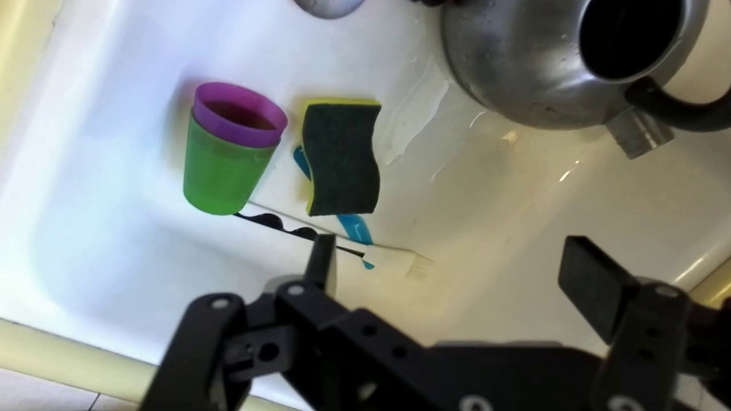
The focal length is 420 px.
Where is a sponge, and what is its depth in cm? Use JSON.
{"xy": [338, 124], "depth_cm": 39.3}
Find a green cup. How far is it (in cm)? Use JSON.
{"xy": [224, 164], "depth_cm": 34.3}
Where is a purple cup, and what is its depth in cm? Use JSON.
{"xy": [247, 109], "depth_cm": 38.6}
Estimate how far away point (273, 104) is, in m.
0.382
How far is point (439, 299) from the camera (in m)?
0.533
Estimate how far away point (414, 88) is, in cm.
40.6
